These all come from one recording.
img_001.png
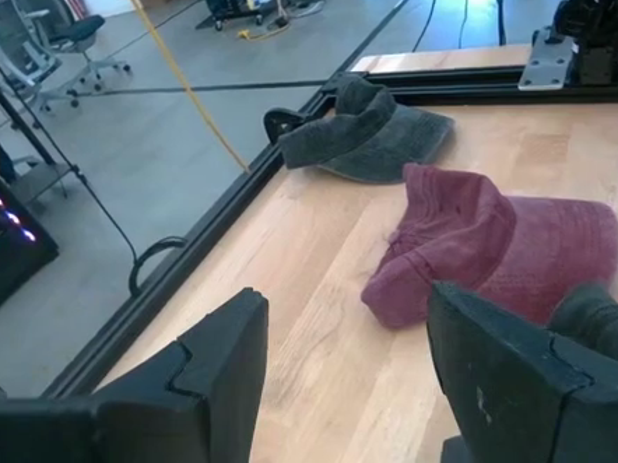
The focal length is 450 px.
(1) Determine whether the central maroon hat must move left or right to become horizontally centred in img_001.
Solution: left
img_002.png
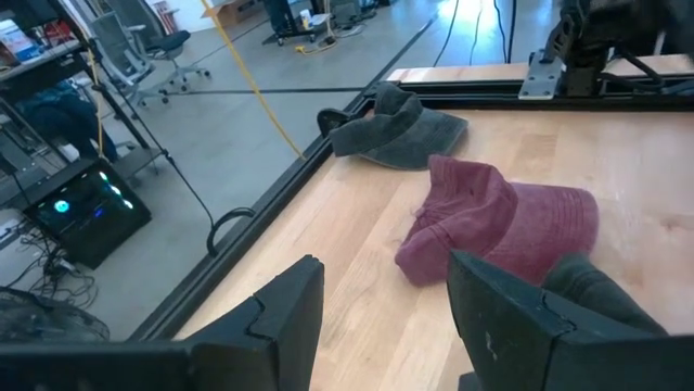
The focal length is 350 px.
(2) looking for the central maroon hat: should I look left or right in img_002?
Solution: right
